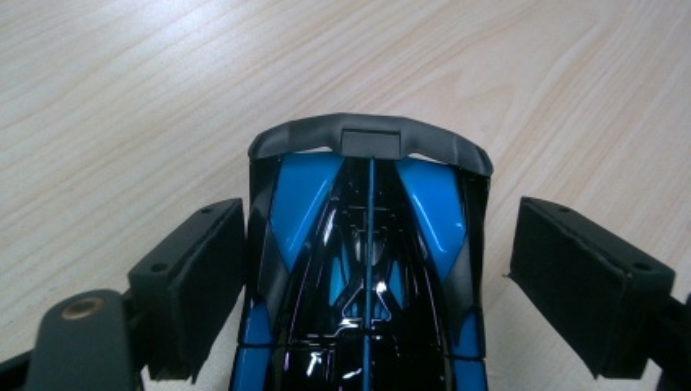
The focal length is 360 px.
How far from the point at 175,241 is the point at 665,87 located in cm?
21.4

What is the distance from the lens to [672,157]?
0.147 meters

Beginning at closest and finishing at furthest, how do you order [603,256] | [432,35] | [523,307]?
[603,256] < [523,307] < [432,35]

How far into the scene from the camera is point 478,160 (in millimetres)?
86

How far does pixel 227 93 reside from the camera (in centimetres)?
14.8

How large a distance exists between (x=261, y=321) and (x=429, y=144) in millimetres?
57

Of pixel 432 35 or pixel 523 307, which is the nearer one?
pixel 523 307

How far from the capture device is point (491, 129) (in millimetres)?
148

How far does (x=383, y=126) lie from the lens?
3.39 inches

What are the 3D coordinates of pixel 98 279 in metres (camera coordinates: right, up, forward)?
(-0.081, -0.027, 0.115)

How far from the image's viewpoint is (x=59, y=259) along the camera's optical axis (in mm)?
117

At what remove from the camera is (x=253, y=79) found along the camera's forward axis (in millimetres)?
152

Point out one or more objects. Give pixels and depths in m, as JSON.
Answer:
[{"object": "matte dark spoiler", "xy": [370, 142], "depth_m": 0.086}]

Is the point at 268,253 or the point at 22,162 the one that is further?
the point at 22,162

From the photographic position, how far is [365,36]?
0.166m

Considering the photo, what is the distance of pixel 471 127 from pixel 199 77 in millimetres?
118

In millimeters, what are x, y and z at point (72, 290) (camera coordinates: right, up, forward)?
(-88, -31, 113)

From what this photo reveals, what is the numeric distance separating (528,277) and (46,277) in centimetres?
14.6
